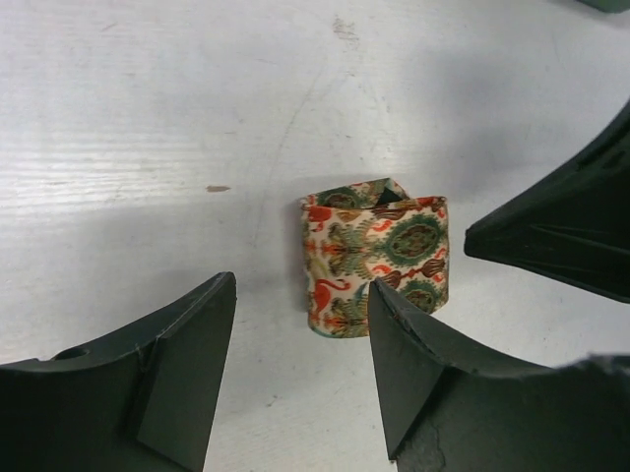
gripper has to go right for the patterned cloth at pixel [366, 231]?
Yes
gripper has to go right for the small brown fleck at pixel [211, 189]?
No
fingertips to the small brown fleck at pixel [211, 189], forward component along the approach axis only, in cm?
About 7.4 cm
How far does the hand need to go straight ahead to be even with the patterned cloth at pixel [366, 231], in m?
About 0.044 m
